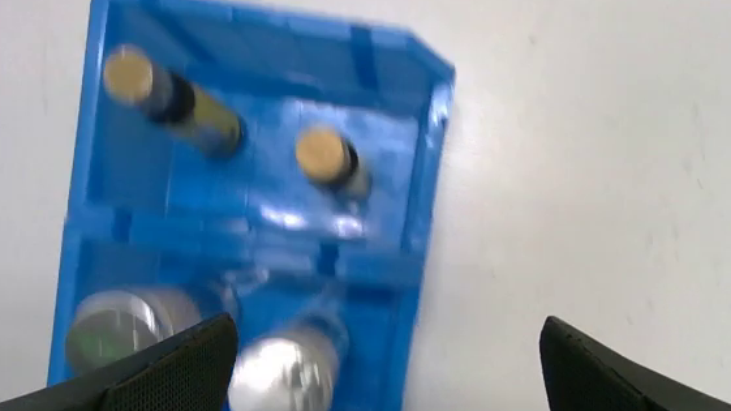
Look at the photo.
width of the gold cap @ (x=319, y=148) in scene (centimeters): 2.8
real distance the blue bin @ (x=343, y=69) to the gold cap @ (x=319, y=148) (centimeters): 12.7
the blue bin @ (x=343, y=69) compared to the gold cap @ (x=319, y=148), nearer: gold cap
